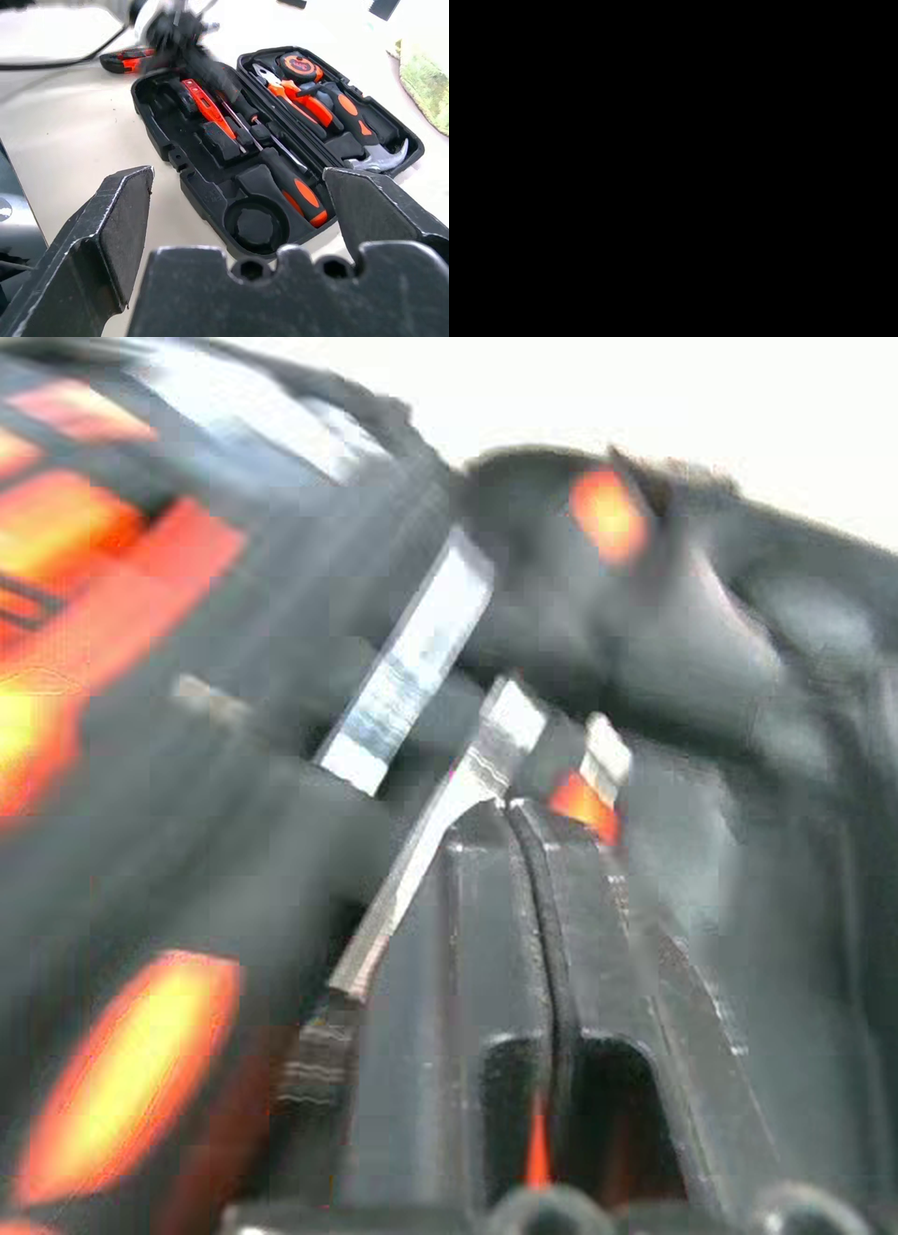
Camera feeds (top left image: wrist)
Operator: Camera distance of the point at <212, 76>?
Robot: ~11.8 in
Operator: depth from camera for the point at <444, 147>
Robot: ~13.4 in
Operator: Depth to the utility knife at <126, 60>, please.
Robot: ~13.7 in
Operator: How far away from the viewer does the long screwdriver at <288, 176> sit?
Robot: ~10.3 in
